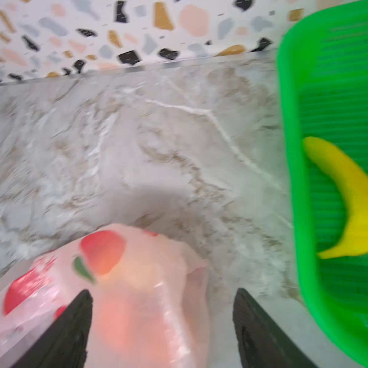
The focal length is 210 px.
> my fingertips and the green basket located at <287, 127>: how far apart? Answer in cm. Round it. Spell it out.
Twenty-three centimetres
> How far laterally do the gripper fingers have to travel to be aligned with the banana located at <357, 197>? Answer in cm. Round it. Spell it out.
Right twenty-three centimetres
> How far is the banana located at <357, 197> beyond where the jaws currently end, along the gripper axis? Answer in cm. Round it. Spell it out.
Fifteen centimetres
